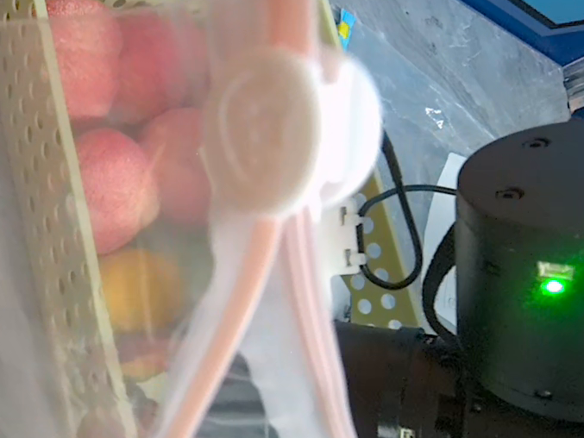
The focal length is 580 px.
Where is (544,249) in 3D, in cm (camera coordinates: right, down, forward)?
(5.8, 0.8, 17.3)

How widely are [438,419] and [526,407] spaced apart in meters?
0.03

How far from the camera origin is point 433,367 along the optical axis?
227mm

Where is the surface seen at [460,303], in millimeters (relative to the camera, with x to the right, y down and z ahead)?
(47, 25, 202)

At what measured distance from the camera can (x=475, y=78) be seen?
0.72m

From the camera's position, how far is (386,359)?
23.2cm

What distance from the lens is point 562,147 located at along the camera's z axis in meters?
0.20

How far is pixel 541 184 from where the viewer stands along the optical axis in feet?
0.62

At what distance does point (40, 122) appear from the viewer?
0.821 ft

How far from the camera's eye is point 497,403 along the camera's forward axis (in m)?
0.22

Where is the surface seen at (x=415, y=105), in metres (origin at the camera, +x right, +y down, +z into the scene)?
(0.101, -0.097, 0.619)

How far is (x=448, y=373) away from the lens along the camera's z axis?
225 mm

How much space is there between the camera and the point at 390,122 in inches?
22.91

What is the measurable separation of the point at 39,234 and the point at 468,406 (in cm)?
17.9

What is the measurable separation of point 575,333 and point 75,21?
9.24 inches
